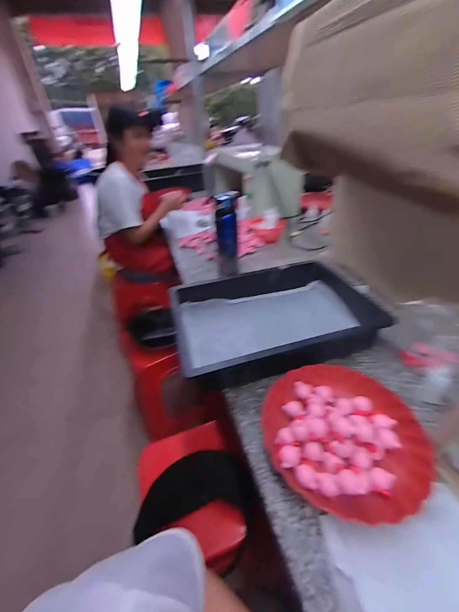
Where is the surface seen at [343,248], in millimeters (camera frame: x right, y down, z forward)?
(451, -228, 1018)

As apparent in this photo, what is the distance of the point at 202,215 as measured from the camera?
1.49 metres

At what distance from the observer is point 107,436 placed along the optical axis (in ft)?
3.77

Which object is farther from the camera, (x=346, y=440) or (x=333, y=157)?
(x=333, y=157)

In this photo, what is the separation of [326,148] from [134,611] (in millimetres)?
817

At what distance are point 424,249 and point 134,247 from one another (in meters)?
1.23

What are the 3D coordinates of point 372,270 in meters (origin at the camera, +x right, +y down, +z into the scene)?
(0.545, -0.136, 0.983)

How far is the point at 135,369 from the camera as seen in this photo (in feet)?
4.01

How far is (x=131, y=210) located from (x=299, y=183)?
32.57 inches

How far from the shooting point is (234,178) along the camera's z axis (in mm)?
1848

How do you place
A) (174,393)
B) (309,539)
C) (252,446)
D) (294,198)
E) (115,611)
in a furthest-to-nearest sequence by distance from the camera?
1. (294,198)
2. (174,393)
3. (252,446)
4. (309,539)
5. (115,611)

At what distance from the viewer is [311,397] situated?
1.576ft

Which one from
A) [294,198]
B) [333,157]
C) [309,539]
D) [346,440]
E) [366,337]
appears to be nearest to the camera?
[309,539]

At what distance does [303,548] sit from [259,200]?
1257 millimetres

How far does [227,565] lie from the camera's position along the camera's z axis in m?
0.52

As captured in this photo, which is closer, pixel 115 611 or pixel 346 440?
pixel 115 611

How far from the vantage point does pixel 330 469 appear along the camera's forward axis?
384mm

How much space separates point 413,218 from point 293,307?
20.49 inches

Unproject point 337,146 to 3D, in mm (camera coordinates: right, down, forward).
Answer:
(266, -394, 636)

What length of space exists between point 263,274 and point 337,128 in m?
0.39

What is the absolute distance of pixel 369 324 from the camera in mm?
600

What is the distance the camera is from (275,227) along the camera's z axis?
1.17 meters

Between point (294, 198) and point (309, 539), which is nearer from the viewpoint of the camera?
point (309, 539)
